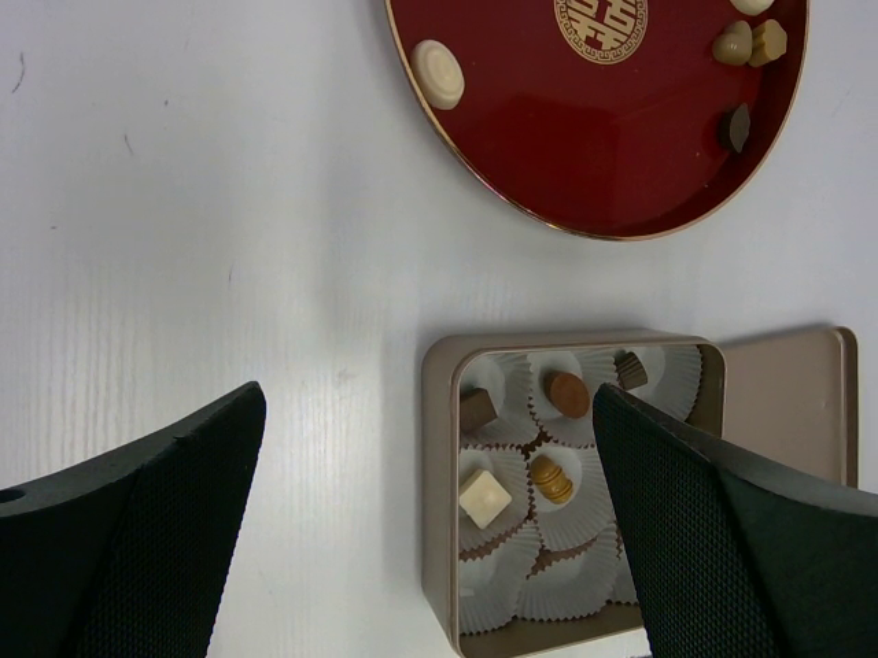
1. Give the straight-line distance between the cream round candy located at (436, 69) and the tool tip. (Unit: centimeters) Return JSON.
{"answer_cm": 22.5}
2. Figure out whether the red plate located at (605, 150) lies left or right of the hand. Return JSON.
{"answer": "right"}
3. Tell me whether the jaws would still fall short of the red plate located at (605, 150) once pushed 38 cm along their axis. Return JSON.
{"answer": false}
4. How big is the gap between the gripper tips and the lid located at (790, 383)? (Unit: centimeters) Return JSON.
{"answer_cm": 40.0}
